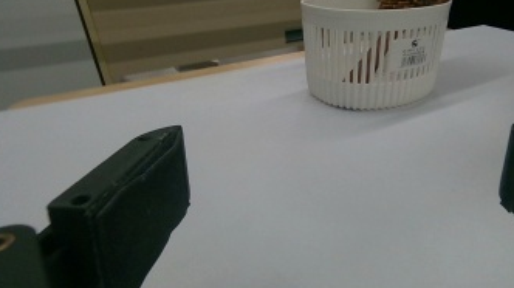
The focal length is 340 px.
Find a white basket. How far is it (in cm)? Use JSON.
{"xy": [370, 45], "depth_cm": 30.7}
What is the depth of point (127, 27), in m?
1.277
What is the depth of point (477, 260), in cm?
18.0
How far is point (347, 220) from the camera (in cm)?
20.9
